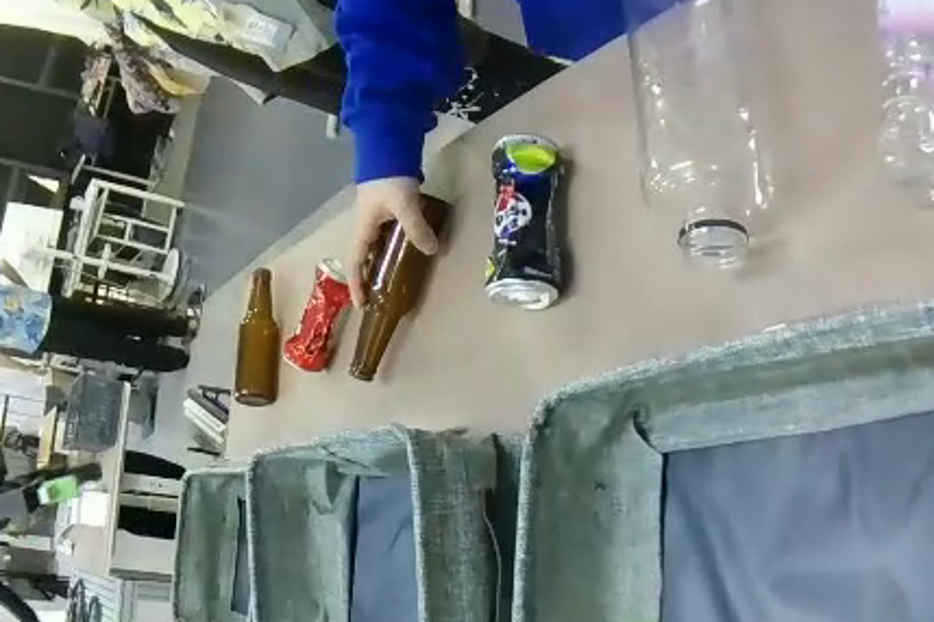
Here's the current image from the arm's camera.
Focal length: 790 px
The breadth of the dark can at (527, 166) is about 4.8 centimetres.
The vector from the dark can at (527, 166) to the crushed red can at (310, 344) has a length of 38.3 centimetres.
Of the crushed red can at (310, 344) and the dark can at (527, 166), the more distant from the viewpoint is the crushed red can.
